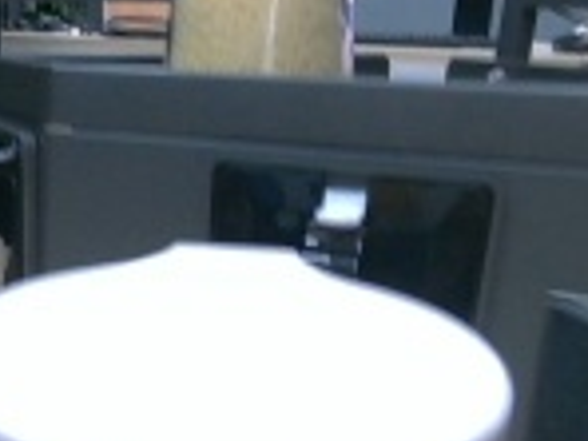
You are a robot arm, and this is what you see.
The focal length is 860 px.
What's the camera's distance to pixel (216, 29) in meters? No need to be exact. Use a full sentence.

Pixel (216, 29) has a depth from the camera of 0.29 m.

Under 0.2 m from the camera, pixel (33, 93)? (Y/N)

N

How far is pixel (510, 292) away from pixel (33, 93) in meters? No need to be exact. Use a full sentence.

In the real scene, pixel (510, 292) and pixel (33, 93) are separated by 0.16 m, point to point.

